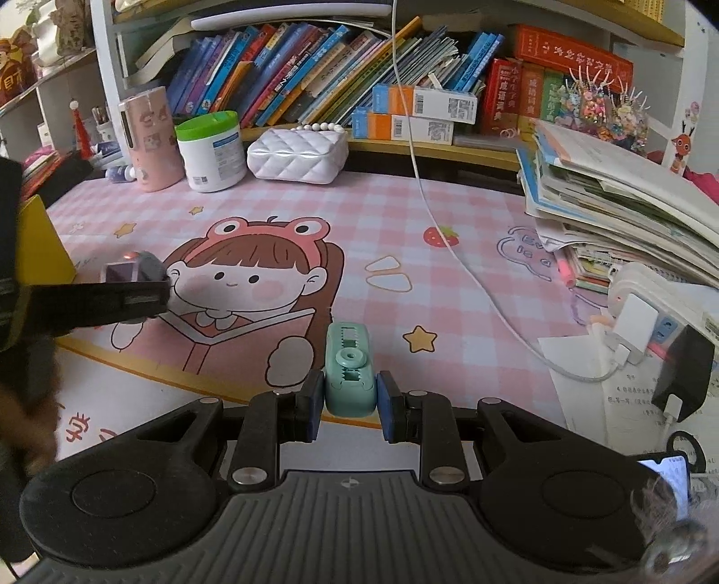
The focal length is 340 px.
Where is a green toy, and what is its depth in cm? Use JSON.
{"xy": [350, 390], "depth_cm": 12.9}
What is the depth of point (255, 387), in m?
0.220
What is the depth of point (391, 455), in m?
0.185
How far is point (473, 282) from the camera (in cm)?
28.9
